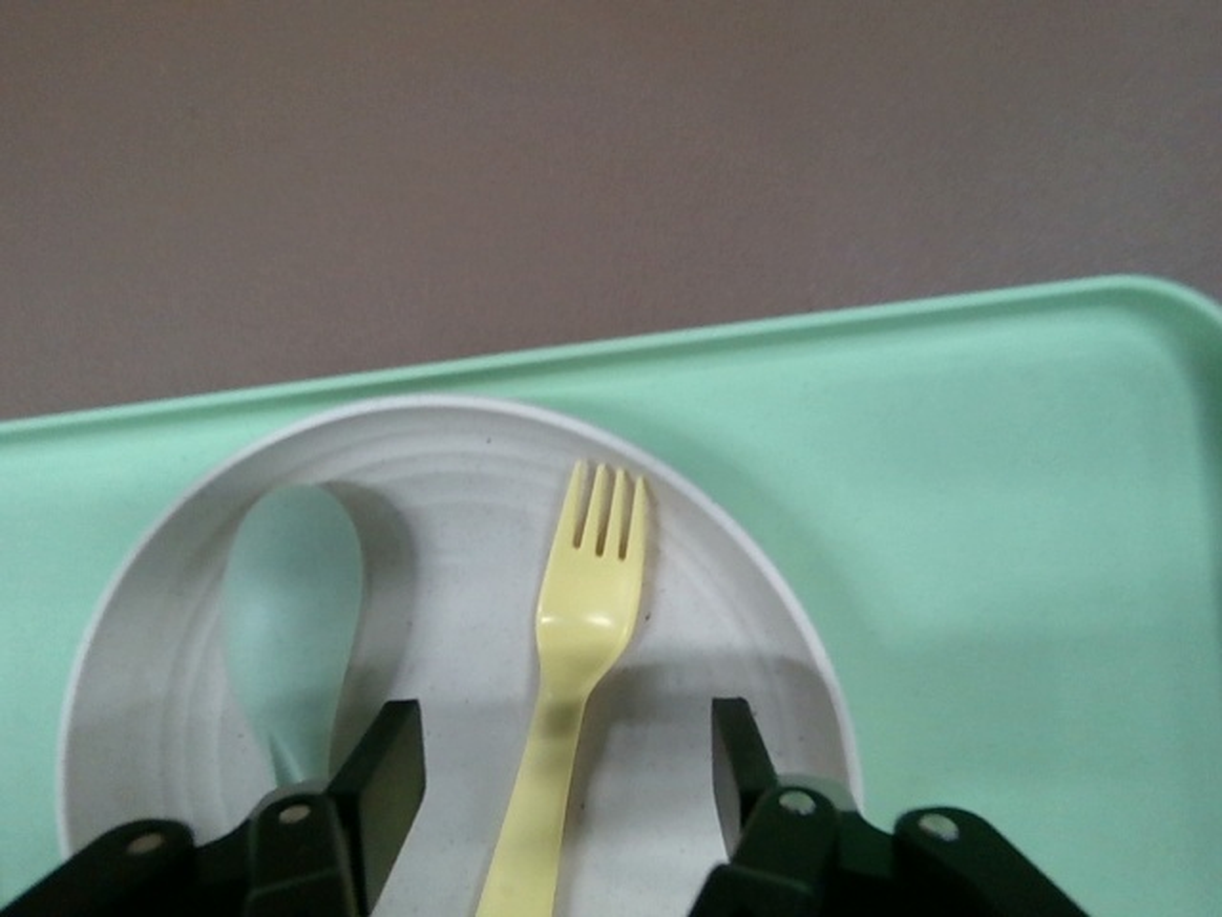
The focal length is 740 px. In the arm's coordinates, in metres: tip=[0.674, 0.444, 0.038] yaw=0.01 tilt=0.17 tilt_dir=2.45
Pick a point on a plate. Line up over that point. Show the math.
Plate: pixel (459, 516)
Spot straight below the gripper: (582, 701)
Gap right in the image ≈ -0.034 m
Gap up in the image ≈ 0.045 m
Image right, in the arm's axes = (cos(yaw), sin(yaw)) = (cos(0.01), sin(0.01)) = (1.000, 0.010)
Image up, in the arm's axes = (-sin(yaw), cos(yaw)) = (-0.010, 1.000)
Move = gap right × image right + gap up × image up = -0.034 × (1.000, 0.010) + 0.045 × (-0.010, 1.000) = (-0.034, 0.045) m
New position = tip + move = (0.674, 0.444) + (-0.034, 0.045) = (0.640, 0.489) m
Length of the move = √((-0.034)² + 0.045²) = 0.056 m
Lined up before the move (within 0.02 m)? 0.056 ≥ 0.02, so no
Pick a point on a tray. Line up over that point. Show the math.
Tray: pixel (993, 497)
Spot straight below the gripper: (582, 701)
Gap right in the image ≈ 0.103 m
Gap up in the image ≈ 0.049 m
Image right, in the arm's axes = (cos(yaw), sin(yaw)) = (cos(0.01), sin(0.01)) = (1.000, 0.010)
Image up, in the arm's axes = (-sin(yaw), cos(yaw)) = (-0.010, 1.000)
Move = gap right × image right + gap up × image up = 0.103 × (1.000, 0.010) + 0.049 × (-0.010, 1.000) = (0.103, 0.050) m
New position = tip + move = (0.674, 0.444) + (0.103, 0.050) = (0.777, 0.494) m
Length of the move = √(0.103² + 0.050²) = 0.114 m
Lined up before the move (within 0.02 m)? 0.114 ≥ 0.02, so no
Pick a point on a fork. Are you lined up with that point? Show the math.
Fork: pixel (589, 593)
Spot straight below the gripper: (582, 701)
Gap right in the image ≈ 0.003 m
Gap up in the image ≈ 0.028 m
Image right, in the arm's axes = (cos(yaw), sin(yaw)) = (cos(0.01), sin(0.01)) = (1.000, 0.010)
Image up, in the arm's axes = (-sin(yaw), cos(yaw)) = (-0.010, 1.000)
Move = gap right × image right + gap up × image up = 0.003 × (1.000, 0.010) + 0.028 × (-0.010, 1.000) = (0.003, 0.028) m
New position = tip + move = (0.674, 0.444) + (0.003, 0.028) = (0.677, 0.472) m
Length of the move = √(0.003² + 0.028²) = 0.028 m
Lined up (within 0.02 m)? 0.028 ≥ 0.02, so no
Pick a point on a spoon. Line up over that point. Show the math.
Spoon: pixel (291, 593)
Spot straight below the gripper: (582, 701)
Gap right in the image ≈ -0.071 m
Gap up in the image ≈ 0.029 m
Image right, in the arm's axes = (cos(yaw), sin(yaw)) = (cos(0.01), sin(0.01)) = (1.000, 0.010)
Image up, in the arm's axes = (-sin(yaw), cos(yaw)) = (-0.010, 1.000)
Move = gap right × image right + gap up × image up = -0.071 × (1.000, 0.010) + 0.029 × (-0.010, 1.000) = (-0.071, 0.028) m
New position = tip + move = (0.674, 0.444) + (-0.071, 0.028) = (0.603, 0.472) m
Length of the move = √((-0.071)² + 0.028²) = 0.076 m
Lined up before the move (within 0.02 m)? 0.076 ≥ 0.02, so no
